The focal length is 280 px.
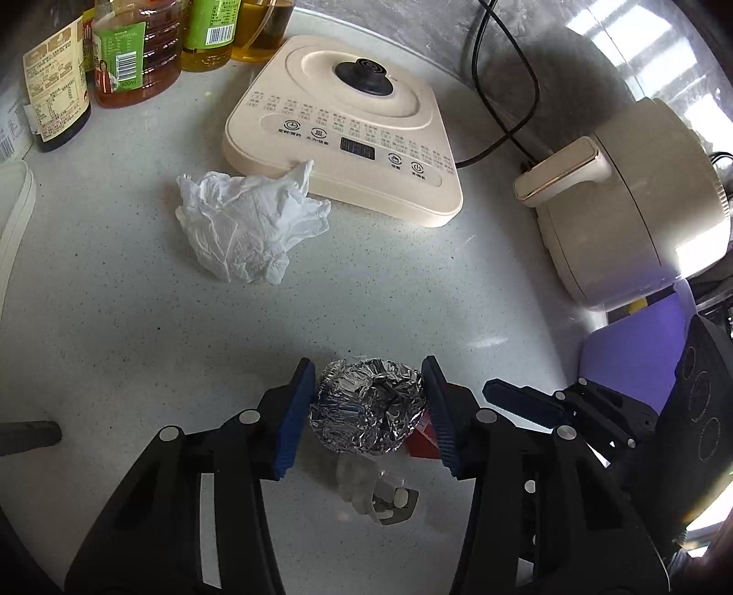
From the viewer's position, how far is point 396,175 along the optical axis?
16.9 cm

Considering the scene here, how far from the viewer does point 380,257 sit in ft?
0.579

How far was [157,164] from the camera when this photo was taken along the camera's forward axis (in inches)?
5.03

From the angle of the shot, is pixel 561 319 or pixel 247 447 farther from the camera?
pixel 561 319

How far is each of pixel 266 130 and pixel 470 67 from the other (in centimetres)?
27.8

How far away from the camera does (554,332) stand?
0.810ft

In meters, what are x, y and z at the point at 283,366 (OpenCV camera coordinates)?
(-0.040, 0.036, 0.130)

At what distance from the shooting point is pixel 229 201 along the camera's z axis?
0.113 metres

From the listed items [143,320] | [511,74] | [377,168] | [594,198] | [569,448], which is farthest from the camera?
[511,74]

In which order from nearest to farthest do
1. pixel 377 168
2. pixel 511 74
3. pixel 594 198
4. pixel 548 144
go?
pixel 377 168, pixel 594 198, pixel 511 74, pixel 548 144

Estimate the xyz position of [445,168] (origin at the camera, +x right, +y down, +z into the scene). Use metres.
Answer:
(0.061, -0.096, 0.196)

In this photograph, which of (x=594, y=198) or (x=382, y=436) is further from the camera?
(x=594, y=198)

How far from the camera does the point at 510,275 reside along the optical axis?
0.236m

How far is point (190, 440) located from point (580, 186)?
14.72 inches

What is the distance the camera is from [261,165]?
13.1 centimetres

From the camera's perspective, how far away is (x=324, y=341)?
14.4cm

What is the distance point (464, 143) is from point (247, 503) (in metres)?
0.356

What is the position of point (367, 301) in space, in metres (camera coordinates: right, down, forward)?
(0.001, 0.005, 0.163)

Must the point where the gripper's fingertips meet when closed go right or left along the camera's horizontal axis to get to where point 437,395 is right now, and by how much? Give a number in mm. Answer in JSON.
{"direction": "right", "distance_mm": 27}

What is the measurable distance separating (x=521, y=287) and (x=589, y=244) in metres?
0.104

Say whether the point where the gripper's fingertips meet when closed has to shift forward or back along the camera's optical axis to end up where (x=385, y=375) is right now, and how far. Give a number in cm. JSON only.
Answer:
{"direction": "back", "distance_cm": 2.0}

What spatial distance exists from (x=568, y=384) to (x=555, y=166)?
0.229m

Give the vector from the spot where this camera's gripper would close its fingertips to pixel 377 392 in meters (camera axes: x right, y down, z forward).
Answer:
(0.005, 0.005, -0.022)

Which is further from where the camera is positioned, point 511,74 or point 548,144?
point 548,144

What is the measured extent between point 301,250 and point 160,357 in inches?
3.75

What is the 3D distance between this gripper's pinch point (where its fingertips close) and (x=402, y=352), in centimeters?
3.8

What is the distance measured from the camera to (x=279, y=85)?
155 millimetres
